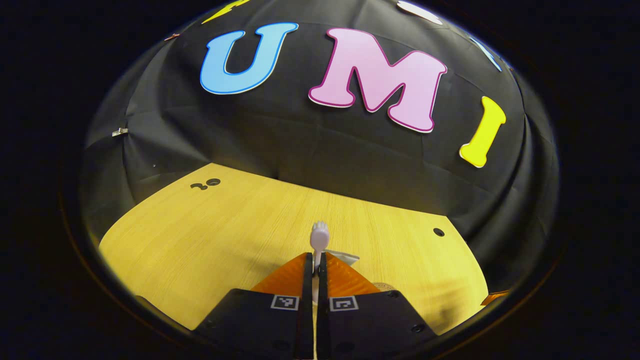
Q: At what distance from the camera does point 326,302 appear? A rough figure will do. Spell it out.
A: seven centimetres
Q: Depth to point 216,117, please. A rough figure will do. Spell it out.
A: forty centimetres
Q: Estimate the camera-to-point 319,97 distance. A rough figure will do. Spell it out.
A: thirty-six centimetres
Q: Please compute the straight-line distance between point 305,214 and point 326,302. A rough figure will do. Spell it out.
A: thirty-five centimetres
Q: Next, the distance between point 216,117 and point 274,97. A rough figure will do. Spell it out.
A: twenty-two centimetres
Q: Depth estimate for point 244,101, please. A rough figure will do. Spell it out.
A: thirty-seven centimetres
